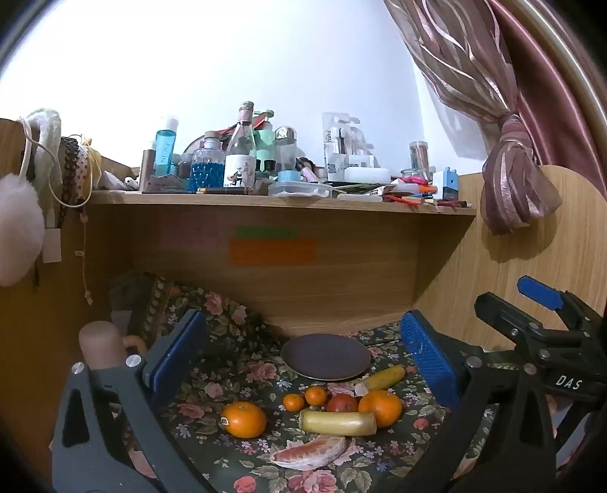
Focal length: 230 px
viewer distance to the banana at [338, 423]: 24 centimeters
point [247, 236] observed depth: 53 centimeters
the red apple at [342, 403] camera depth: 28 centimeters
the plate at [325, 357] depth from viewpoint: 48 centimeters
point [339, 343] z-depth: 53 centimeters
